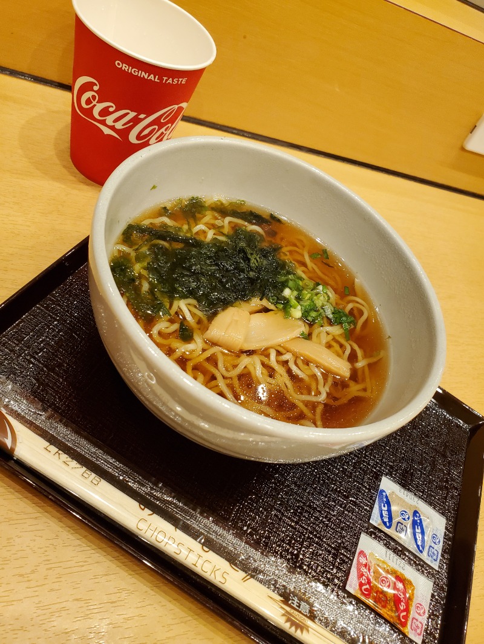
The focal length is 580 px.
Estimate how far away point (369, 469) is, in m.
0.299
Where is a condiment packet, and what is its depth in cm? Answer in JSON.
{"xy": [409, 521], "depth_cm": 28.9}
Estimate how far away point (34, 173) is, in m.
0.367
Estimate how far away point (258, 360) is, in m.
0.311
